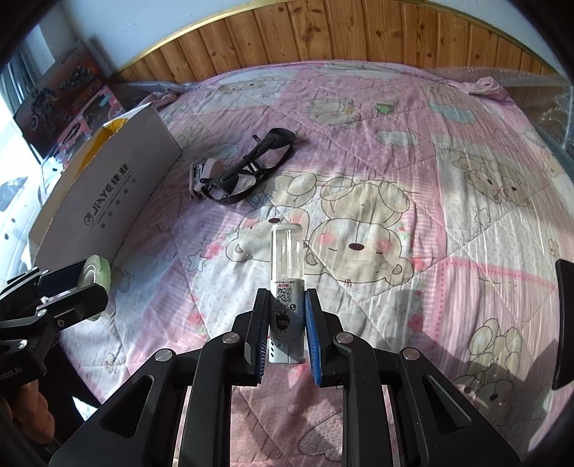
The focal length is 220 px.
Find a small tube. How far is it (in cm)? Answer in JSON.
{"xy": [287, 284], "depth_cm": 11.8}
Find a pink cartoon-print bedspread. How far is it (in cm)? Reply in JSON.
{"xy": [445, 192], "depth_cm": 20.5}
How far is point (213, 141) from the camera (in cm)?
34.8
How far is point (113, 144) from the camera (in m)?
0.223
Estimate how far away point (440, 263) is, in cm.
17.0
